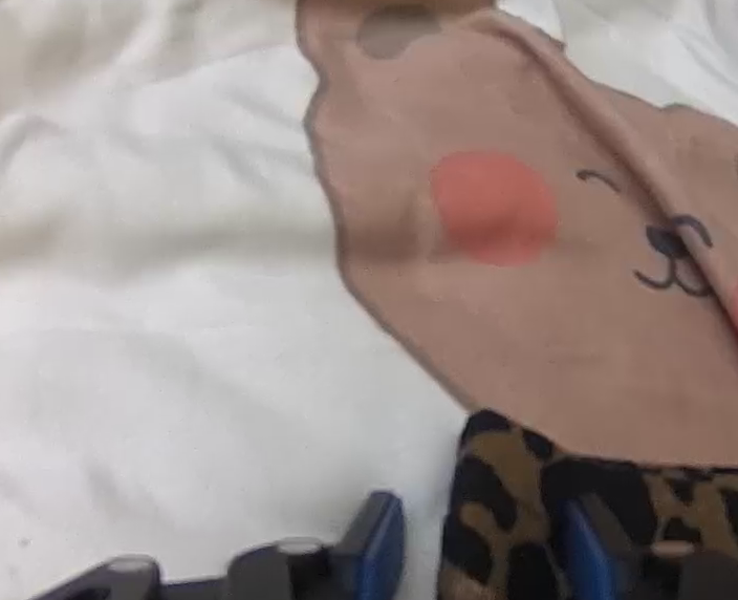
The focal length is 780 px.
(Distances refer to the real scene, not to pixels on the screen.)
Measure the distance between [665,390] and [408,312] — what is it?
0.243ft

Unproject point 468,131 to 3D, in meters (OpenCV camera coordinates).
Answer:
(0.028, -0.049, 0.220)

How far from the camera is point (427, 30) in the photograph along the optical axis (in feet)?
0.781

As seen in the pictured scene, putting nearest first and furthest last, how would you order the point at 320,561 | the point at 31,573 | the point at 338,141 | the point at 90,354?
1. the point at 320,561
2. the point at 31,573
3. the point at 90,354
4. the point at 338,141

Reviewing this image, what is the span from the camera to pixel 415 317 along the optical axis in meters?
0.188

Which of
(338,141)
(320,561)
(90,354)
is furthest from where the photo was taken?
(338,141)

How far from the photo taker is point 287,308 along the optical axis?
179 mm

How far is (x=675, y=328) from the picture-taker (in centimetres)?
20.8

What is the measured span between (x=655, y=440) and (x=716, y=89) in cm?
15.9

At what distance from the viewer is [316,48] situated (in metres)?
0.225

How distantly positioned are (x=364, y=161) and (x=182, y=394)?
0.266 feet

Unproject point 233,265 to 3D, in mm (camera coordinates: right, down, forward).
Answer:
(-32, -8, 179)

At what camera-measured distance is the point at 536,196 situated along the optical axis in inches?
8.49

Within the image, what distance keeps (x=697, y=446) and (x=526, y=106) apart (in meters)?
0.114

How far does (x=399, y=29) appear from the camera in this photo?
9.29 inches

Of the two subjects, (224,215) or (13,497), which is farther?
(224,215)

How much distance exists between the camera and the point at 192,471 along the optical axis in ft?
0.506

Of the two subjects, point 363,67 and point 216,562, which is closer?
point 216,562

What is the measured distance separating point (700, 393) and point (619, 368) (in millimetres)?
27

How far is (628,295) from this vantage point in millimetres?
209

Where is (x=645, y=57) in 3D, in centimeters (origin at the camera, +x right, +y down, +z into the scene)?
(10.3, -9.4, 27.2)

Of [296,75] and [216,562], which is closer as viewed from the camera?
[216,562]

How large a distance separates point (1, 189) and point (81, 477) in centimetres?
6.9
